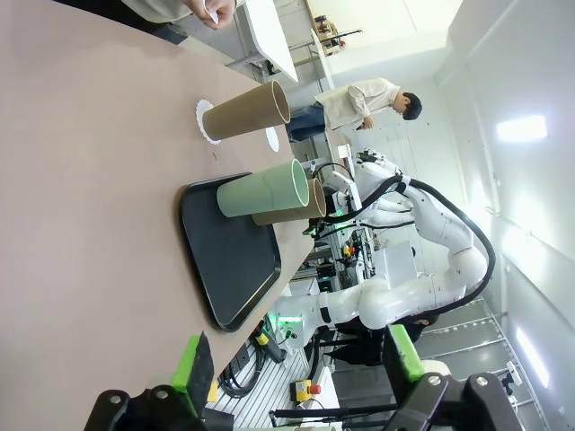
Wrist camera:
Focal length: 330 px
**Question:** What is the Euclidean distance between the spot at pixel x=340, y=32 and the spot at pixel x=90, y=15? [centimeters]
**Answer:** Roughly 484 cm

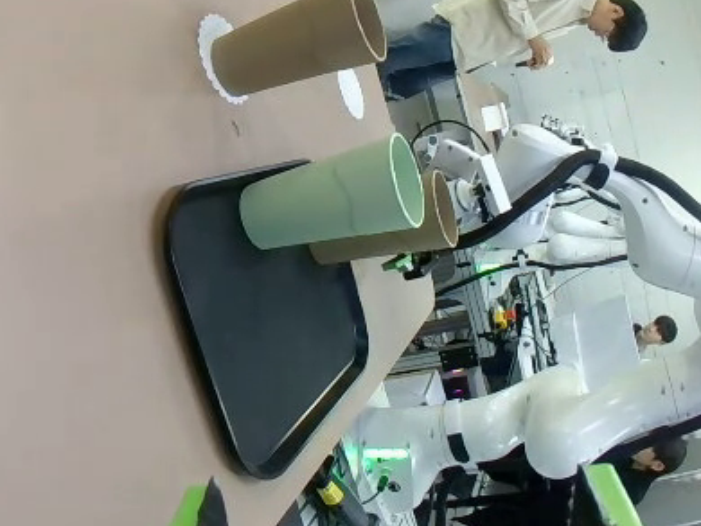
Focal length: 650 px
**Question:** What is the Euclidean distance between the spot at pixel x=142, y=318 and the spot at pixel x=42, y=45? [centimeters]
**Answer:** Roughly 21 cm

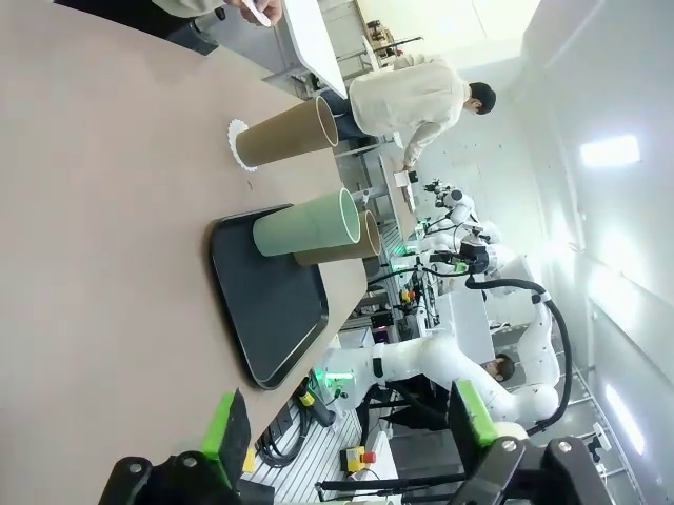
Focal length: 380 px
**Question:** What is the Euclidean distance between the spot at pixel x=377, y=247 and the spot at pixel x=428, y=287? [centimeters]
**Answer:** Roughly 244 cm

